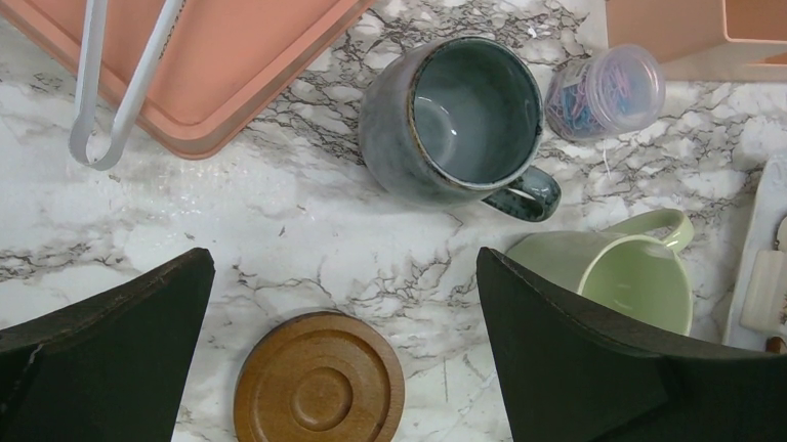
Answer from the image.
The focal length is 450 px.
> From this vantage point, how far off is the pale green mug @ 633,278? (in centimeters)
About 29.3cm.
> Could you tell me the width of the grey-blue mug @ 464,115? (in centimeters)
Somewhere near 10.3cm.
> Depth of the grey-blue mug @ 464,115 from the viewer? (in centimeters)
That's 30.0cm.
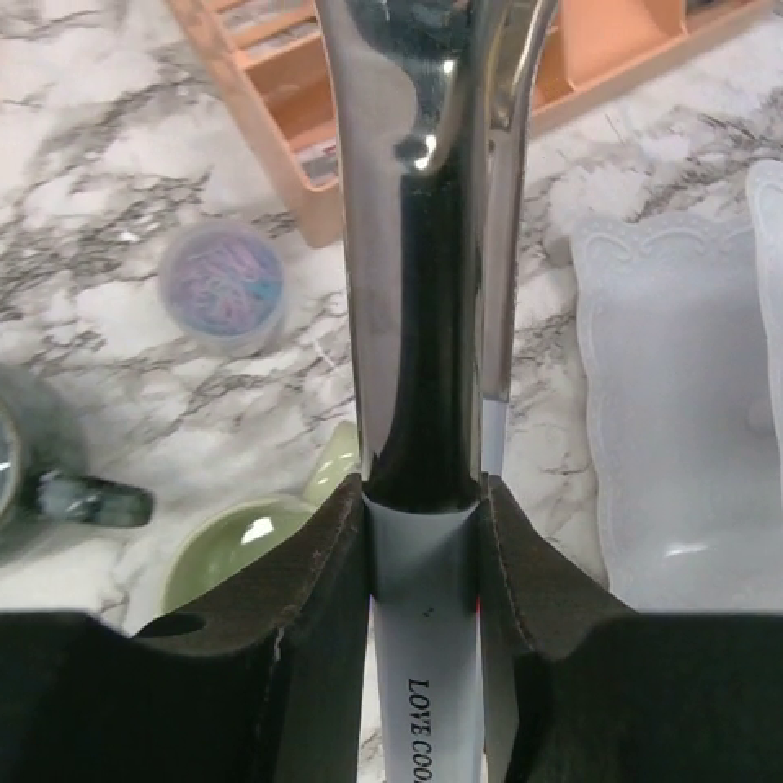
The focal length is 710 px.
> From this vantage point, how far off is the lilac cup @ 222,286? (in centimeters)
About 32.8cm.
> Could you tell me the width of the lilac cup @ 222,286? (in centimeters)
Somewhere near 6.5cm.
